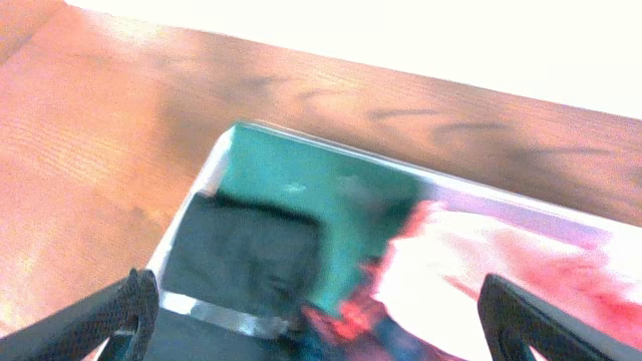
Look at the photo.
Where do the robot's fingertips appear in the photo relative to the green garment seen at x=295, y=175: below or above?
below
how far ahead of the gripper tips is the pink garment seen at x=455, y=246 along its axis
6 in
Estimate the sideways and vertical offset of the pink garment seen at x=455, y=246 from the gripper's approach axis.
4 in right / 3 in down
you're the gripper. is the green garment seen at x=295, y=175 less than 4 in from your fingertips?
no
